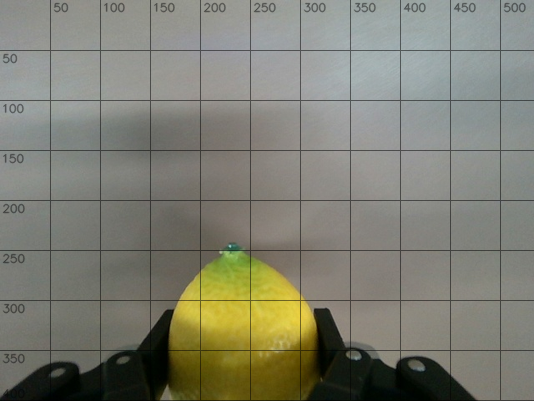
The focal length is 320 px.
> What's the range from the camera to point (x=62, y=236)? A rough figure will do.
Approx. 0.21 m.
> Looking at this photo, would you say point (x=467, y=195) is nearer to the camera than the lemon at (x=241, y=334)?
No.
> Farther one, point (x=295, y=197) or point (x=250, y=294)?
Point (x=295, y=197).
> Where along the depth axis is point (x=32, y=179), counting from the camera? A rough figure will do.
Approx. 0.20 m.
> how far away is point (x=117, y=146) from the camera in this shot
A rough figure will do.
Approx. 0.19 m.
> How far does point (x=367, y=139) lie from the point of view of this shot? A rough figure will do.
Approx. 0.19 m.
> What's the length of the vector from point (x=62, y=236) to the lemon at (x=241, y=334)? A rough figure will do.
Approx. 0.16 m.
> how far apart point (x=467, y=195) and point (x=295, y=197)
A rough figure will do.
Approx. 0.11 m.
